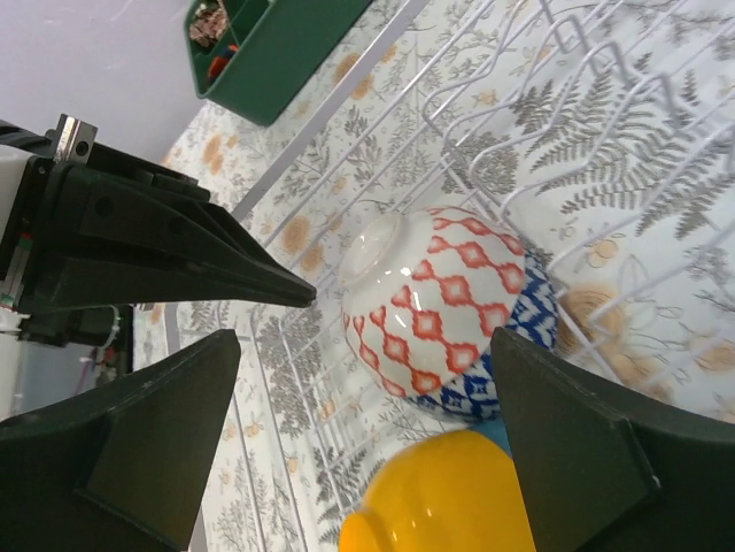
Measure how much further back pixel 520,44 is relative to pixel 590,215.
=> roughly 6.8 cm
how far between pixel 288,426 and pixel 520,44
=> roughly 35.1 cm
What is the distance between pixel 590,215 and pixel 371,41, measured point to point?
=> roughly 31.1 cm
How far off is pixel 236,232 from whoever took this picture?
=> roughly 25.6 cm
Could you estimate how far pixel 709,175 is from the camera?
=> roughly 22.9 cm
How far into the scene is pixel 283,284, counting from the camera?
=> roughly 23.6 cm
